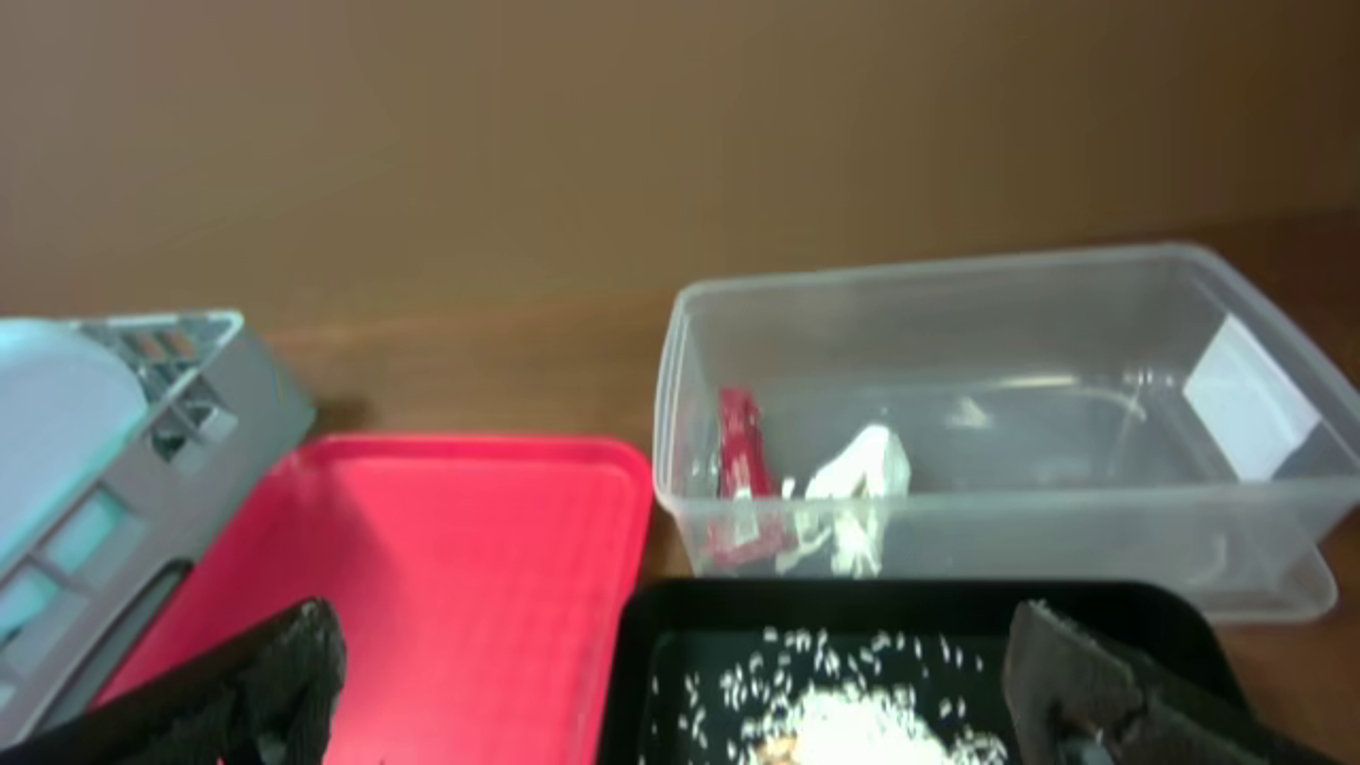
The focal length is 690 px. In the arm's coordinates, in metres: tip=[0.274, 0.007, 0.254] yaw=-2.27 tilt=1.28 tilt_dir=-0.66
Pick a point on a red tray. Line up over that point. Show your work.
Red tray: at (464, 538)
Spot straight below the gripper: below the image
Error right in the image ~ -0.177 m
Error up in the image ~ 0.221 m
Image right, in the arm's axes = (cos(yaw), sin(yaw)) = (cos(-2.27), sin(-2.27)) = (-0.644, -0.765)
Image up, in the arm's axes = (-sin(yaw), cos(yaw)) = (0.765, -0.644)
Move = error right * image right + error up * image up = -0.177 * (-0.644, -0.765) + 0.221 * (0.765, -0.644) = (0.283, -0.007) m
New position = tip + move = (0.274, 0.007) + (0.283, -0.007) = (0.557, 0.000) m
Length of the move = sqrt(0.283**2 + (-0.007)**2) = 0.283 m
Lined up before the move (within 0.02 m)? 0.283 >= 0.02, so no
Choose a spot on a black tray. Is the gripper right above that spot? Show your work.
Black tray: at (691, 627)
Spot straight below the gripper: below the image
Error right in the image ~ -0.028 m
Error up in the image ~ 0.146 m
Image right, in the arm's axes = (cos(yaw), sin(yaw)) = (cos(-2.27), sin(-2.27)) = (-0.644, -0.765)
Image up, in the arm's axes = (-sin(yaw), cos(yaw)) = (0.765, -0.644)
Move = error right * image right + error up * image up = -0.028 * (-0.644, -0.765) + 0.146 * (0.765, -0.644) = (0.130, -0.073) m
New position = tip + move = (0.274, 0.007) + (0.130, -0.073) = (0.404, -0.066) m
Length of the move = sqrt(0.130**2 + (-0.073)**2) = 0.149 m
Lined up (within 0.02 m)? 0.149 >= 0.02, so no
